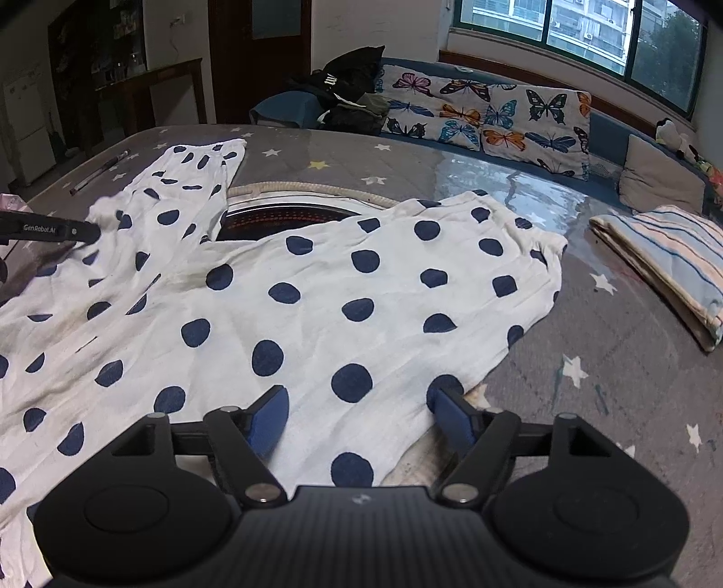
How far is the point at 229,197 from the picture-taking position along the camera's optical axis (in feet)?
1.01

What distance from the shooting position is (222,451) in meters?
0.07

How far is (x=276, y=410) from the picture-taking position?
11.8 centimetres

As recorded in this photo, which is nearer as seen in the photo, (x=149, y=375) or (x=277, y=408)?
(x=277, y=408)

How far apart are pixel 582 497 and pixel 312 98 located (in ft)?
5.12

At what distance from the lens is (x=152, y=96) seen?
6.966 feet

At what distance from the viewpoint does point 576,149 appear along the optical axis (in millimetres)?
1303

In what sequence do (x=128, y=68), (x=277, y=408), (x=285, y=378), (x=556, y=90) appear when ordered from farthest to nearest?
1. (x=128, y=68)
2. (x=556, y=90)
3. (x=285, y=378)
4. (x=277, y=408)

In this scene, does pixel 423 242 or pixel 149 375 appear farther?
pixel 423 242

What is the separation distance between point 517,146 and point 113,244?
1.68 meters

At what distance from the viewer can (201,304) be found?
0.20 m

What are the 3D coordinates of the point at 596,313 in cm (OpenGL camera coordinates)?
(18.5, -0.2, -21.6)

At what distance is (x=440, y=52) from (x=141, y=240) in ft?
7.03

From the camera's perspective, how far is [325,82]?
4.238ft

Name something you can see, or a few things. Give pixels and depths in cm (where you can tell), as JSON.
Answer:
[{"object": "folded striped cloth", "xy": [664, 253]}, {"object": "table", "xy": [289, 214], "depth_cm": 28.6}]

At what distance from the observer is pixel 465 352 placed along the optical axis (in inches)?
7.18

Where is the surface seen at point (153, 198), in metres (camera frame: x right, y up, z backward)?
(-0.224, 0.122, -0.298)

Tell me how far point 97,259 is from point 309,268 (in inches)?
7.64
